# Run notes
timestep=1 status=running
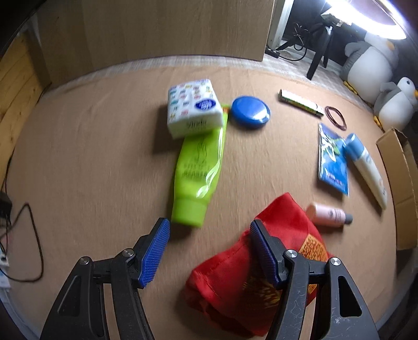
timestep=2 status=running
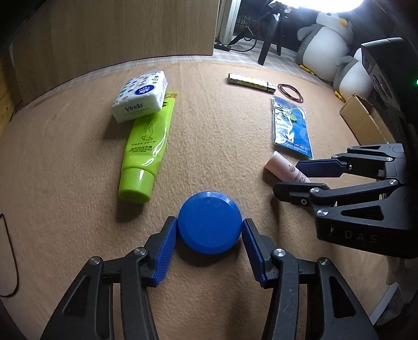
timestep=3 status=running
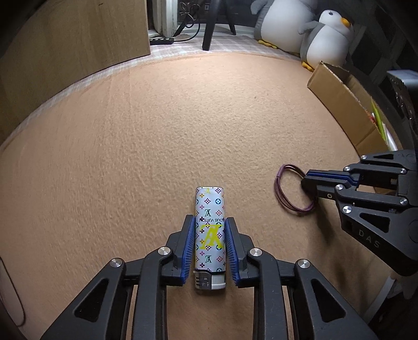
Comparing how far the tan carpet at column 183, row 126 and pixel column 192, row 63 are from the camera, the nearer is the tan carpet at column 183, row 126.
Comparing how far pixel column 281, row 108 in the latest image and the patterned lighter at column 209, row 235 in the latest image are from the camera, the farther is pixel column 281, row 108 in the latest image.
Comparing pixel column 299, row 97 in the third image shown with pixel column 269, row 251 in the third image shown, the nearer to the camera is pixel column 269, row 251 in the third image shown.
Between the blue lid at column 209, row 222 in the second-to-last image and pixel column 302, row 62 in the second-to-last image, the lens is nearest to the blue lid at column 209, row 222 in the second-to-last image.
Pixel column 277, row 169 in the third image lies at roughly 16 cm from the camera.
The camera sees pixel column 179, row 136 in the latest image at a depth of 16 cm.
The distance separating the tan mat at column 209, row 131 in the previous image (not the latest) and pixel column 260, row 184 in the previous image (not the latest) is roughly 8 cm.
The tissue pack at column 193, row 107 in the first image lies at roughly 14 cm from the camera.
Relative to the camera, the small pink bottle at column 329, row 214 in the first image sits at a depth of 13 cm.
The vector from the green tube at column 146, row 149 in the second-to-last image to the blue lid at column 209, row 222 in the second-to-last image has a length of 8 cm.
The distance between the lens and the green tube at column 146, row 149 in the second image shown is 13 cm.
